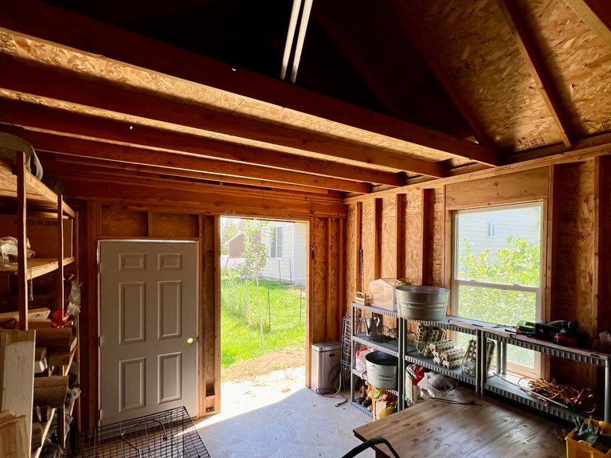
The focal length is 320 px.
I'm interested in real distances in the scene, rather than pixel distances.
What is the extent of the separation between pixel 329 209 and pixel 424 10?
9.49ft

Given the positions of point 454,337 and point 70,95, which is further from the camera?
point 454,337

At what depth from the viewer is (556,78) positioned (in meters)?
2.17

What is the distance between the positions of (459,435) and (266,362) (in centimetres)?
446

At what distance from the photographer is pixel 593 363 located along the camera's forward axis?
188 centimetres

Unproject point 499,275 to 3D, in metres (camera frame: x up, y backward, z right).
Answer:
(-0.45, -2.87, 1.85)

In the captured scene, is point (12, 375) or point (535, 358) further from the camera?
point (535, 358)

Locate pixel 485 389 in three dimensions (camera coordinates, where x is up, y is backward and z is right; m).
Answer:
(-1.38, -2.52, 1.55)

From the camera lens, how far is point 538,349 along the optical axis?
2140 millimetres

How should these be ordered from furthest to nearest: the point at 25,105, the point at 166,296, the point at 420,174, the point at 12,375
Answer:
the point at 166,296, the point at 420,174, the point at 25,105, the point at 12,375

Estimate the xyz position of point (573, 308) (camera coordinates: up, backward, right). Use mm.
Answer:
(-632, -2310, 2126)

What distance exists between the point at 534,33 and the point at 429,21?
27.0 inches

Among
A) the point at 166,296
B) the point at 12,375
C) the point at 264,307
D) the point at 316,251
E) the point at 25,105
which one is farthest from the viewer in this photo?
the point at 264,307

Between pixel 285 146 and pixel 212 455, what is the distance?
10.0ft

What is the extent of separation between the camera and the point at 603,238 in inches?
86.3

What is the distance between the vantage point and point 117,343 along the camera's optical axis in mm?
3711

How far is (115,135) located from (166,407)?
307 cm

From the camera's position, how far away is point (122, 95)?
6.47ft

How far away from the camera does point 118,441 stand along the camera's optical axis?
3523 millimetres

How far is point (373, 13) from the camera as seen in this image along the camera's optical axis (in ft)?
8.76

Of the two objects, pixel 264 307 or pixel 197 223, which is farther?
pixel 264 307

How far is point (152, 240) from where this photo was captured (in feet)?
12.9

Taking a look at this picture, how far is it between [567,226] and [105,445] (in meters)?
4.88
